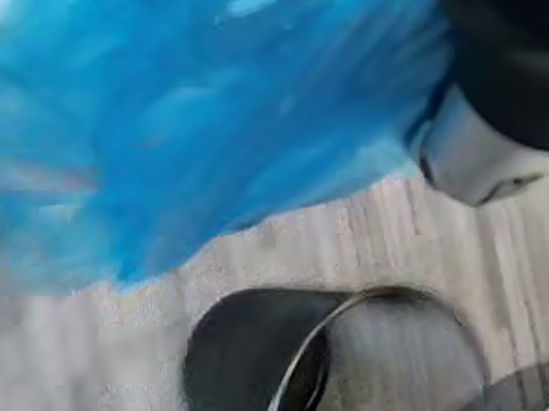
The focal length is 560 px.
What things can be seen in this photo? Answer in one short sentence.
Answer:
There is a shiny blue bag-like item, a dark rounded object with a thin curved rim, and a black and silver-grey object on a pale streaked surface.
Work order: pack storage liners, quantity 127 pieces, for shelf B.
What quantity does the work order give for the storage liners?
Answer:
127 pieces
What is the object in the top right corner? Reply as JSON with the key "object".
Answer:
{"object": "black and silver-grey rounded part"}
Is the distance from the camera to the blue bag seen at x=206, y=65 greater than the distance to the surface at x=266, y=249?
Answer:
no
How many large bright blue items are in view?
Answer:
Just one
how far away is the surface at x=266, y=249 from the blue bag seen at x=206, y=65
Report lengths in centimetres.
Answer:
60.9 cm
Say whether the surface at x=99, y=371 sits closer to the lens than the surface at x=431, y=15 does.
Answer:
no
